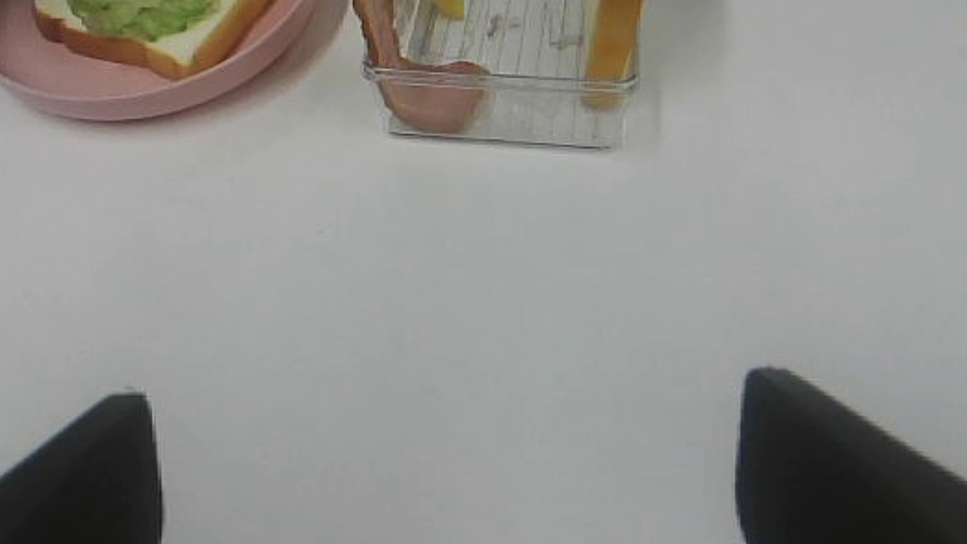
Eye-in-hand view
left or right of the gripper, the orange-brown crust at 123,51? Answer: Left.
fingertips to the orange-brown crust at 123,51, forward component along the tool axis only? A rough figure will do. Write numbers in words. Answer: Forty-one centimetres.
